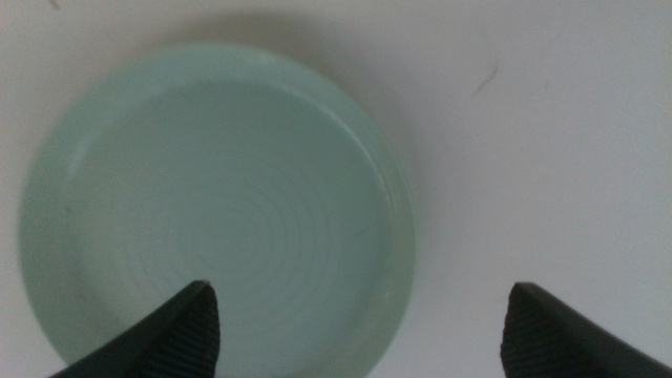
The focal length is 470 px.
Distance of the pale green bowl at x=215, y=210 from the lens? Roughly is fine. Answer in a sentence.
The depth at the pale green bowl at x=215, y=210 is 233 mm.

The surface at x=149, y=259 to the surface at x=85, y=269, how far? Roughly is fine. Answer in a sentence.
The real-world distance between the surface at x=149, y=259 and the surface at x=85, y=269 is approximately 31 mm.

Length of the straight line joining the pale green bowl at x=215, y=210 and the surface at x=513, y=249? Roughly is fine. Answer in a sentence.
The surface at x=513, y=249 lies at a distance from the pale green bowl at x=215, y=210 of about 148 mm.

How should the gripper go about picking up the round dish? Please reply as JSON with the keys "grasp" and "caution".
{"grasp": "Pinch the raised rim with one finger inside the dish and the other outside", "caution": "Grip gently and lift slowly, keeping the dish level so it doesn't tip or slip"}

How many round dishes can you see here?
There is one round dish.

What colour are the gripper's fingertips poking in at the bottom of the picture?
Black or very dark

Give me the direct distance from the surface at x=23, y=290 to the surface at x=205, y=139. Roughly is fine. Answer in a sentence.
Between the surface at x=23, y=290 and the surface at x=205, y=139, the distance is 128 mm.

